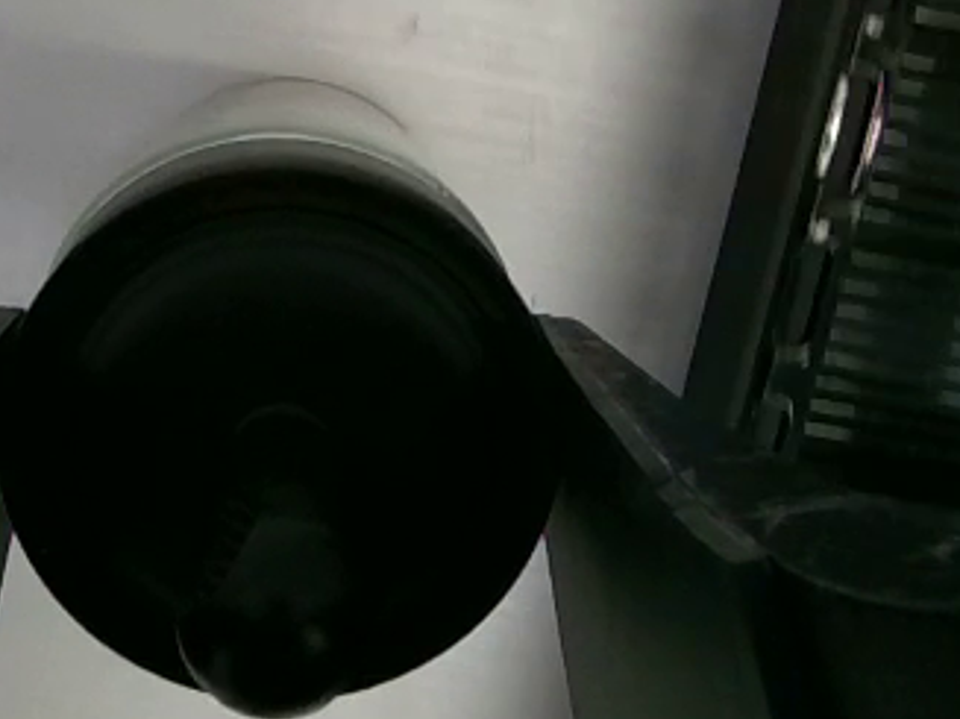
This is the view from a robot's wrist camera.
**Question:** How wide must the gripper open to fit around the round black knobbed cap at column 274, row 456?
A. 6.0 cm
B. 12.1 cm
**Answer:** A. 6.0 cm

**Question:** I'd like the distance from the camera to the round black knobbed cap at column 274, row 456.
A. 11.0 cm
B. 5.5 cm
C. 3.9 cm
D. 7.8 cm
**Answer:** A. 11.0 cm

